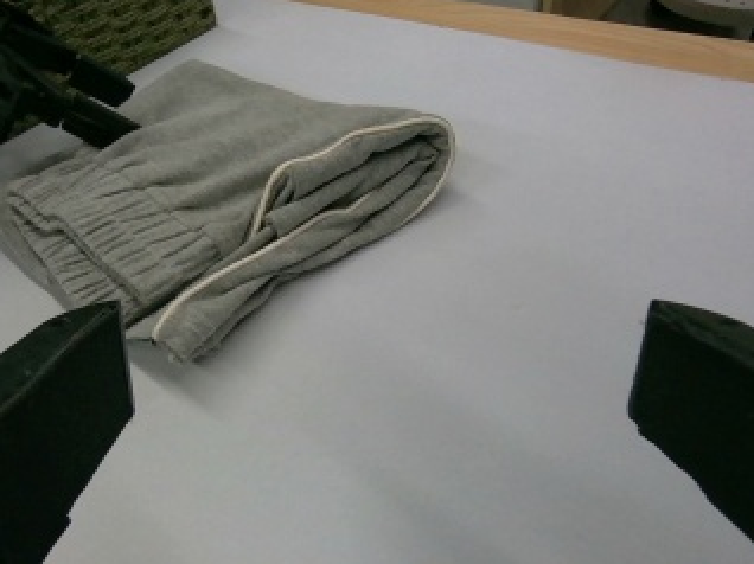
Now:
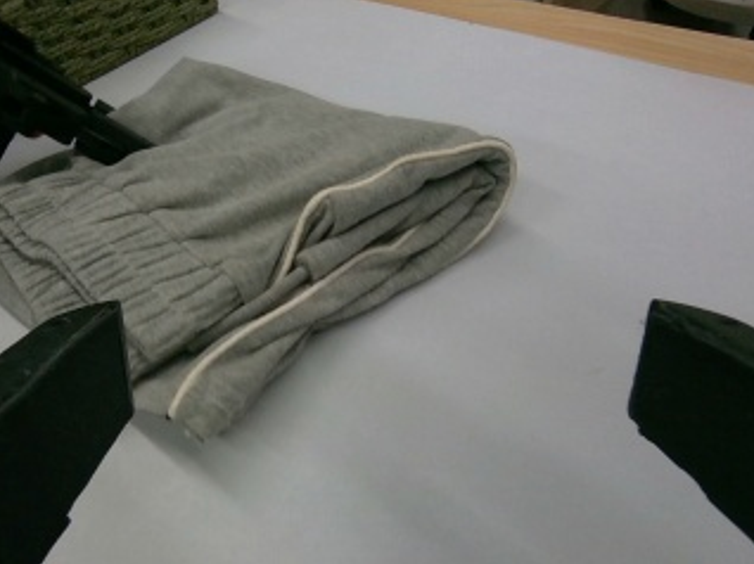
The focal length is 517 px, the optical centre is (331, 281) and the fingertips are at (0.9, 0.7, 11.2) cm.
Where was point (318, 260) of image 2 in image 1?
[282, 219]
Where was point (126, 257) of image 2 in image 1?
[124, 224]
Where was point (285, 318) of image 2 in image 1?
[253, 265]
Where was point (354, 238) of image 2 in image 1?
[312, 201]
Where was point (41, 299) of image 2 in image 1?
[54, 258]
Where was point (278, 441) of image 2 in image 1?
[247, 367]
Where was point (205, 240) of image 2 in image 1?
[191, 210]
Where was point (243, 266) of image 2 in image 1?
[221, 228]
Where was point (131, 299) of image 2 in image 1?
[129, 257]
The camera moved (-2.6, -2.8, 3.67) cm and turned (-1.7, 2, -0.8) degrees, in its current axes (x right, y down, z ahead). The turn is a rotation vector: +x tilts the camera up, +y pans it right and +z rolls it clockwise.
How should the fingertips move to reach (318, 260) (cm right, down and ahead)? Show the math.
In image 1: (282, 219)
Lens distortion: small
With the camera's turn undone = (282, 219) rotated by (1.7, -2, 0.8) degrees = (264, 202)
Shift in y = 202 − 260 = -58 px
Pixels from centre = 202 − 281 = -79 px
Depth = (focal length × move down − pixels from centre × move ahead) ÷ shift = (517 × (-2.8) − (-79) × 3.67) ÷ (-58) = (-1447.6 − (-289.93)) ÷ (-58) = -1157.67 ÷ (-58) = 20.0 cm
Right of the camera = (x − centre x) × depth ÷ focal length = (318 − 331) × 20.0 ÷ 517 = -0.5 cm
Down from the camera = (y − centre y) × depth ÷ focal length = (260 − 281) × 20.0 ÷ 517 = -0.8 cm
From the fingertips = (right, down, depth) − fingertips = (-0.5, -0.8, 20.0) − (0.9, 0.7, 11.2) = (-1.4, -1.5, 8.8) cm
Is that point where the fingertips would close? no
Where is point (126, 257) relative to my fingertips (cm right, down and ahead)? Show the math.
In image 1: (124, 224)
Lens distortion: small
With the camera's turn undone = (124, 224) rotated by (1.7, -2, 0.8) degrees = (103, 204)
Shift in y = 204 − 257 = -53 px
Pixels from centre = 204 − 281 = -77 px
Depth = (focal length × move down − pixels from centre × move ahead) ÷ shift = (517 × (-2.8) − (-77) × 3.67) ÷ (-53) = (-1447.6 − (-282.59)) ÷ (-53) = -1165.01 ÷ (-53) = 22.0 cm
Right of the camera = (x − centre x) × depth ÷ focal length = (126 − 331) × 22.0 ÷ 517 = -8.7 cm
Down from the camera = (y − centre y) × depth ÷ focal length = (257 − 281) × 22.0 ÷ 517 = -1.0 cm
From the fingertips = (right, down, depth) − fingertips = (-8.7, -1.0, 22.0) − (0.9, 0.7, 11.2) = (-9.6, -1.7, 10.8) cm
Is that point where the fingertips would close? no
